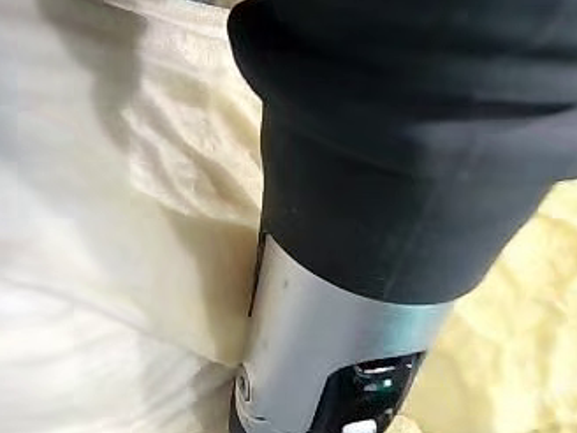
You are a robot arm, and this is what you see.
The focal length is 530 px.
[INFO] deeper object, pixel (173, 416) vs pixel (291, 122): Pixel (173, 416)
[INFO] deeper object, pixel (11, 115) vs pixel (549, 161): Pixel (11, 115)
[INFO] pixel (301, 278) distance to camera: 3 in
[INFO] depth reading for pixel (393, 331): 3 in
[INFO] pixel (11, 115) to pixel (431, 229) dist: 3 in
[INFO] pixel (431, 229) distance to camera: 3 in
